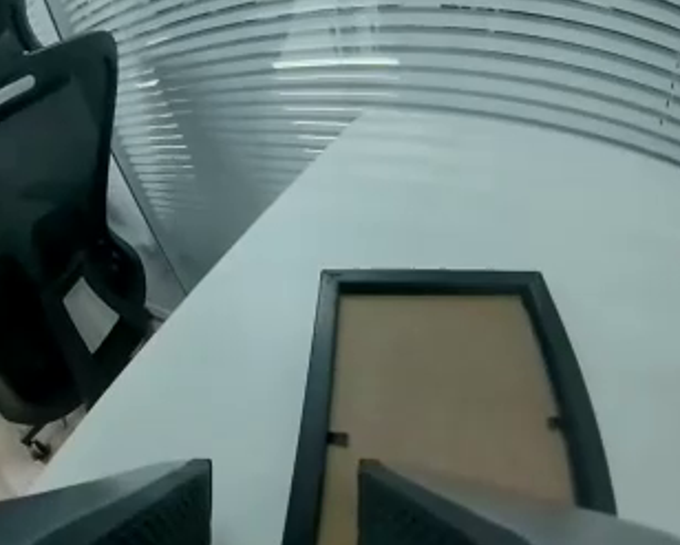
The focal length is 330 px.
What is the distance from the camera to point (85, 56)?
0.329 metres

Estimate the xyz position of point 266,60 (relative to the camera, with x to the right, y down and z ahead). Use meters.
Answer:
(-0.092, -0.290, 0.408)

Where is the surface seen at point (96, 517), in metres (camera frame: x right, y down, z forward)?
(-0.047, 0.049, 0.045)

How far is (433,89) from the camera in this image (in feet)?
1.213

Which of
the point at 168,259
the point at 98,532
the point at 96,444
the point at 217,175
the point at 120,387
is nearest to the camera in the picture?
the point at 98,532

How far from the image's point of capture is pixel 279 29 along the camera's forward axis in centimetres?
37.4

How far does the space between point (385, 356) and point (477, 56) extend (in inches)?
14.02

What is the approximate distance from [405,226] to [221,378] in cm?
14.5

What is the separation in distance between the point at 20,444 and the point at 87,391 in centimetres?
79.9

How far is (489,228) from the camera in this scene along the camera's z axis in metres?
0.213

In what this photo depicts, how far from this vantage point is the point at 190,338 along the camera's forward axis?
155mm

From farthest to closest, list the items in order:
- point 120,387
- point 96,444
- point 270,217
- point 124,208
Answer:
point 124,208, point 270,217, point 120,387, point 96,444

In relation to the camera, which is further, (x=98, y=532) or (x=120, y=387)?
(x=120, y=387)

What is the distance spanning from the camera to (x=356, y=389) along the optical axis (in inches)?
5.28

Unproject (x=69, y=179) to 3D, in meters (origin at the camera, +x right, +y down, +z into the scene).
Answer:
(-0.418, -0.155, 0.415)

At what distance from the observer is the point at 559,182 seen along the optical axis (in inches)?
10.05

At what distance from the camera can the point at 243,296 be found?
0.576 ft

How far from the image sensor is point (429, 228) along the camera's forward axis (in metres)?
0.214

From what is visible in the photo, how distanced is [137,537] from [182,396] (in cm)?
8.4

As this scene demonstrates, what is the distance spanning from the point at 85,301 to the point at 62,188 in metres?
0.203

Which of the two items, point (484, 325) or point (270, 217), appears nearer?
point (484, 325)

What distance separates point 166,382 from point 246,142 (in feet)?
1.517

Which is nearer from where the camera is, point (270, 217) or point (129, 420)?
point (129, 420)
